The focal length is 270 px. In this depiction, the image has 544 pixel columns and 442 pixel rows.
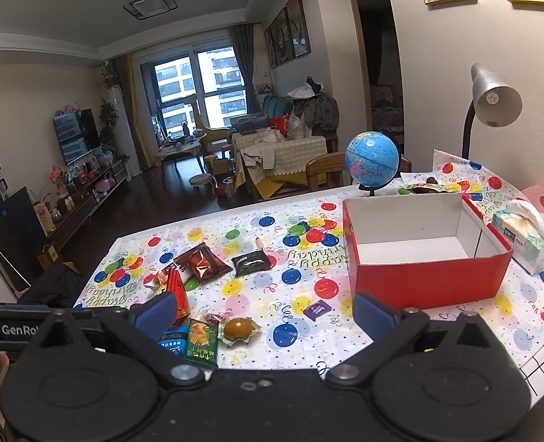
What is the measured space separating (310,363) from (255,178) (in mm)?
1986

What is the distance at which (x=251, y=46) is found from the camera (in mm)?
4119

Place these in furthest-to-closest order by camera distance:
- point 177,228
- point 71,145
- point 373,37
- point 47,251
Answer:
1. point 373,37
2. point 71,145
3. point 47,251
4. point 177,228

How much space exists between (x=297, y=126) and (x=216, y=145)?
110.51 inches

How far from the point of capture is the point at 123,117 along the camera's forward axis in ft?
13.275

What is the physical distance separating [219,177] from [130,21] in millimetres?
2830

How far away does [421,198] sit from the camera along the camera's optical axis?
0.508m

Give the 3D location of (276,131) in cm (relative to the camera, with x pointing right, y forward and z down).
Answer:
(4.1, 244.2, -83.5)

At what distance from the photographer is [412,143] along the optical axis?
124.8 centimetres

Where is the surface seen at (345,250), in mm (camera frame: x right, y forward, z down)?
(156, 560, 62)

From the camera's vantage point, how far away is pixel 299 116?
2350 millimetres

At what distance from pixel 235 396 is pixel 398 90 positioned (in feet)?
18.078

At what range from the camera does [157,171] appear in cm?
436.5

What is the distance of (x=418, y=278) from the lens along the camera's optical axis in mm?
347

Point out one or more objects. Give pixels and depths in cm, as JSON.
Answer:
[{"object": "brown sweet", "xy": [238, 329], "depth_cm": 39.0}, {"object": "red box", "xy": [429, 281], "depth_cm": 34.8}]

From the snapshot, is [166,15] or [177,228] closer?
[177,228]

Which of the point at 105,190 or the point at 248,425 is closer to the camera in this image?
the point at 248,425

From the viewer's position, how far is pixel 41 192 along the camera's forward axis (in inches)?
88.89
